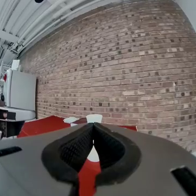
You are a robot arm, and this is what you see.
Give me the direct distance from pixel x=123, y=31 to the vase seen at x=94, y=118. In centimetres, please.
around 103.3cm
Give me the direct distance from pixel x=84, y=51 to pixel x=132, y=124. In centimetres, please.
around 107.1cm
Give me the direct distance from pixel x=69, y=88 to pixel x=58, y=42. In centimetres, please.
around 94.3cm
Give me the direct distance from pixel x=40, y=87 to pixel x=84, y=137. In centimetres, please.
around 173.2cm
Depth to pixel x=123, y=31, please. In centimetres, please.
around 78.1cm
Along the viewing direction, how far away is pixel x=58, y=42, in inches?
around 47.0in
